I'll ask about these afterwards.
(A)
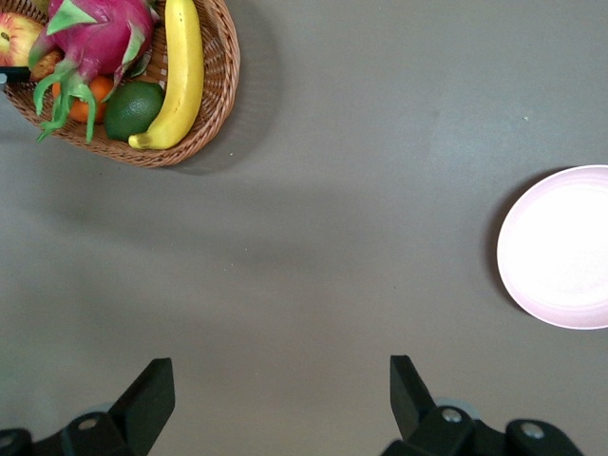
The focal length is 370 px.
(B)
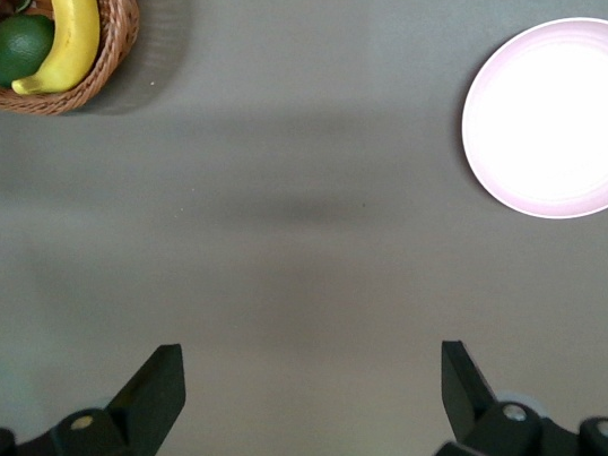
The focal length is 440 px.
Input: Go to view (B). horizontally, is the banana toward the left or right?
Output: left
